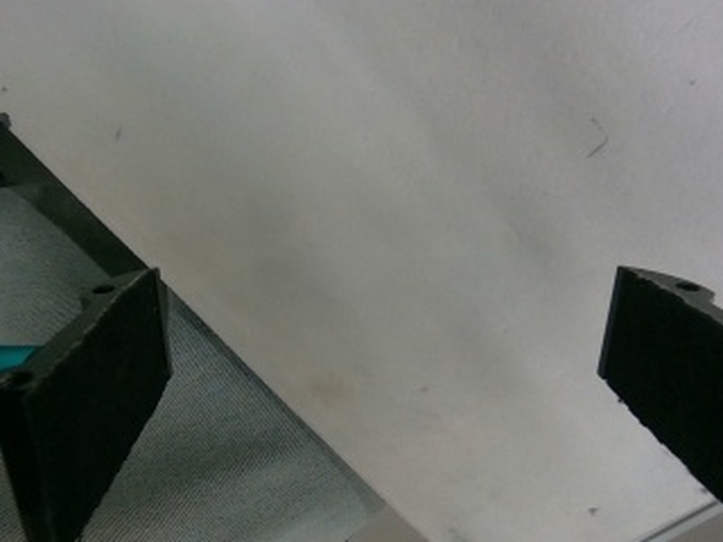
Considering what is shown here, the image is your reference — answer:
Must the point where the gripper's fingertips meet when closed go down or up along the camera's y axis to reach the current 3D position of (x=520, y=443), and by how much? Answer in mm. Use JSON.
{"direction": "down", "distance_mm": 39}

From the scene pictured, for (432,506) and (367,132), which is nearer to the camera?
(367,132)

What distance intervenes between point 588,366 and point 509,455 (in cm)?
3.1

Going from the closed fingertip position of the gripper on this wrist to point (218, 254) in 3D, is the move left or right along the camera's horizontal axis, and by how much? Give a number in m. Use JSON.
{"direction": "left", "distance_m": 0.036}

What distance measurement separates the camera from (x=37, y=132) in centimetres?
10.5

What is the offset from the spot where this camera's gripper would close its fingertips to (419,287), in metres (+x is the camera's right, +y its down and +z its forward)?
(0.012, -0.002, 0.005)

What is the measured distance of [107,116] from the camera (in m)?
0.104

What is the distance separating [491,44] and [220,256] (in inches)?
2.94

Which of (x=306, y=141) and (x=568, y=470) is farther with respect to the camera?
(x=568, y=470)

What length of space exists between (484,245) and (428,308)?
0.020 metres

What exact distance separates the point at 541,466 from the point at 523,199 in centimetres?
7.2

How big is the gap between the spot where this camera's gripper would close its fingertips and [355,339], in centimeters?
1.4

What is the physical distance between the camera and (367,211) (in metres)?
0.112

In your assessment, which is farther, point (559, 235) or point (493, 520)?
point (493, 520)

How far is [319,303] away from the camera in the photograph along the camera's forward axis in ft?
0.388

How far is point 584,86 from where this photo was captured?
0.345 feet

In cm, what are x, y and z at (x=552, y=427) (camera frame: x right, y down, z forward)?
(4.9, 4.0, 12.9)

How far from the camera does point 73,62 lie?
0.101 m

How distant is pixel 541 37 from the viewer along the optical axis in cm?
10.2

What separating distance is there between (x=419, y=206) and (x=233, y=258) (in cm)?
4.5

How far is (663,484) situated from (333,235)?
110mm

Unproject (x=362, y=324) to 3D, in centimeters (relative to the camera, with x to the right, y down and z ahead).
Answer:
(0.0, 1.3, 12.0)

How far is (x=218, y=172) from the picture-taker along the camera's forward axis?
10.8 cm

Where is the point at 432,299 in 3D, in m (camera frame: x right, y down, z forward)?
(0.017, 0.007, 0.118)

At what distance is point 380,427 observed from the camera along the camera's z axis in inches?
5.06
